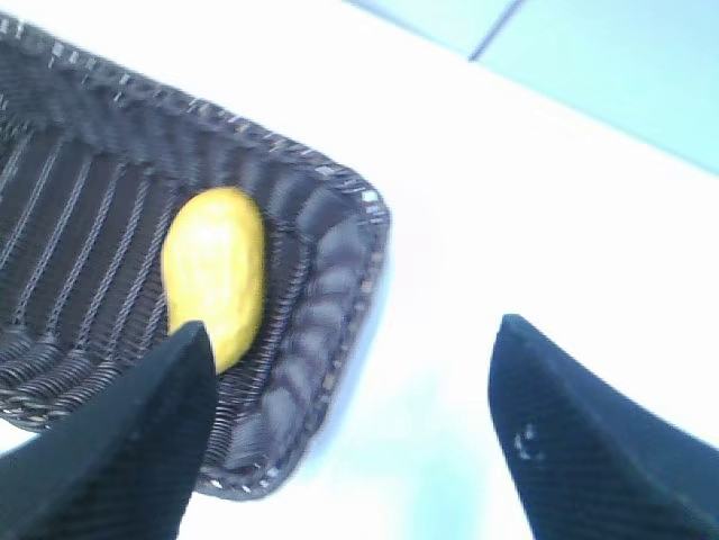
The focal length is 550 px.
(1) From this vantage point, how far off is pixel (x=211, y=483)?
(A) 0.44 meters
(B) 0.30 meters
(C) 0.20 meters
(D) 0.14 meters
Solution: B
(2) What distance separates the mango at (x=215, y=276) from the basket at (x=327, y=293)?
(A) 0.01 meters
(B) 0.02 meters
(C) 0.07 meters
(D) 0.04 meters
Solution: C
(3) What is the depth value of pixel (x=619, y=33)?
(A) 0.41 meters
(B) 0.17 meters
(C) 0.26 meters
(D) 0.65 meters
Solution: A
